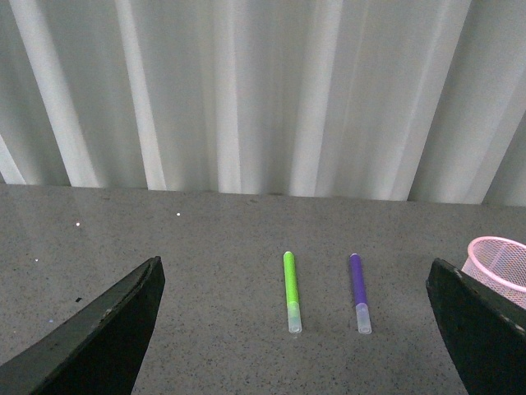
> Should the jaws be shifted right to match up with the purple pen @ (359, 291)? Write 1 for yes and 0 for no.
1
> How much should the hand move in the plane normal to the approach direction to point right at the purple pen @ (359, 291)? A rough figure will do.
Right 0.12 metres; down 0.26 metres.
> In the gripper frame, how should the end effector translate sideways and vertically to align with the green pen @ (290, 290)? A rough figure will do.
Right 0.03 metres; down 0.25 metres.
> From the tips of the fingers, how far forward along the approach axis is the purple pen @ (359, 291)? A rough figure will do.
Approx. 0.25 metres.
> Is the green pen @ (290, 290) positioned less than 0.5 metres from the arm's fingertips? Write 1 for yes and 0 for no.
1
